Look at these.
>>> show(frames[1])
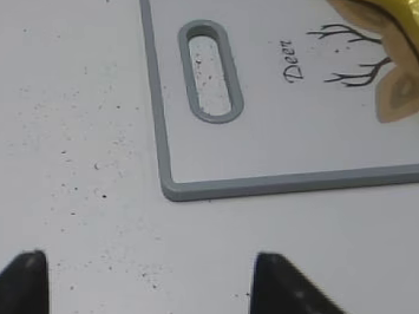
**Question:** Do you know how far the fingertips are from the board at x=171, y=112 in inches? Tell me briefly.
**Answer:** The board at x=171, y=112 lies roughly 12.1 in from the fingertips.

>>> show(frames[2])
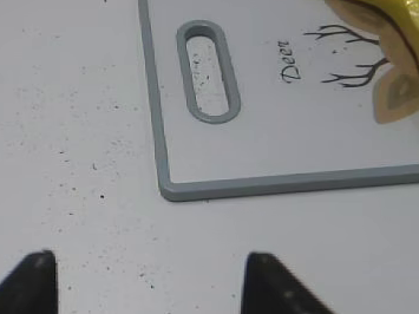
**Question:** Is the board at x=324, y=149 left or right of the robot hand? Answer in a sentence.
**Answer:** Relative to my fingers, the board at x=324, y=149 is on my right.

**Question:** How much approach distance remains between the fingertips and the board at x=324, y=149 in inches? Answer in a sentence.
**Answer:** Along the gripper's pointing direction, the board at x=324, y=149 lies ahead of the fingertips by 10.5 in.

